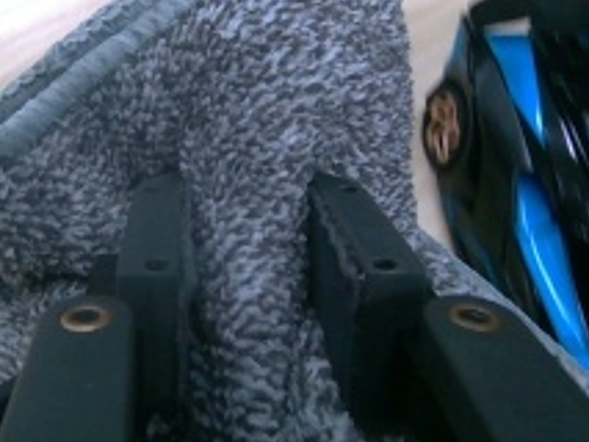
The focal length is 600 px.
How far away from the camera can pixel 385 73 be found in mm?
108

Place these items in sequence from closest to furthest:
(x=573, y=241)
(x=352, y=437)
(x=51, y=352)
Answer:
(x=51, y=352) < (x=352, y=437) < (x=573, y=241)

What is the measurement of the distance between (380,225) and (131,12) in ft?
0.160

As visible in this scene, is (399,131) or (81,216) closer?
(81,216)

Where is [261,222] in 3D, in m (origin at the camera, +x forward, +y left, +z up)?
(0.091, 0.005, 0.000)

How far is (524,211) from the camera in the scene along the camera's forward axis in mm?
140

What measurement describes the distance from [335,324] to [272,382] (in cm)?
1.1

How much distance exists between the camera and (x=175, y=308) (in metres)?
0.071

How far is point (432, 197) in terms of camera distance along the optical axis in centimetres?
16.8

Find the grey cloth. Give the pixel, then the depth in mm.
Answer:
(211, 117), 92 mm

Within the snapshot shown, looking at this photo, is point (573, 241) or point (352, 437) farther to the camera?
point (573, 241)

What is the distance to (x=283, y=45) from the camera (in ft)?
0.309

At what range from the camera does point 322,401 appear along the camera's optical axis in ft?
0.276

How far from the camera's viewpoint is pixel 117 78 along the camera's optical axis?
8.7 centimetres

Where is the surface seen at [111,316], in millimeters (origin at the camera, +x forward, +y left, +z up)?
(67, 21, -11)

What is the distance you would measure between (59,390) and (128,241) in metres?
0.025

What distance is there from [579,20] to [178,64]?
12.1 cm

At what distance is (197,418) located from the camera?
0.081 m
